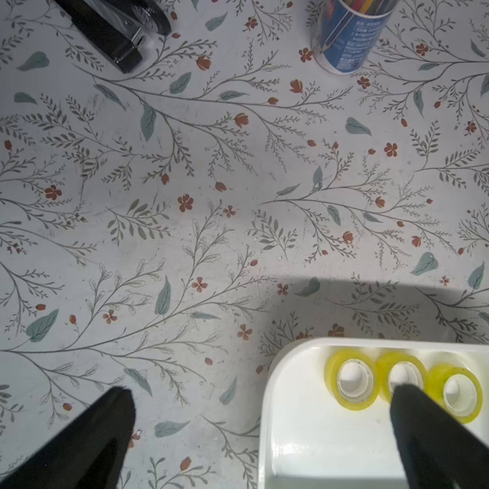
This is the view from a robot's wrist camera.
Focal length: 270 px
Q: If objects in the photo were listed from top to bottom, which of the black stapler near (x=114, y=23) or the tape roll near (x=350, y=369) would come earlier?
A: The black stapler.
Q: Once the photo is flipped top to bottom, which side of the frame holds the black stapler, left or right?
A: Left.
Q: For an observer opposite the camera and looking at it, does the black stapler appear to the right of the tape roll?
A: Yes.
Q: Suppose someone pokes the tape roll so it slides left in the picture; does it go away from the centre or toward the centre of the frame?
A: Toward the centre.
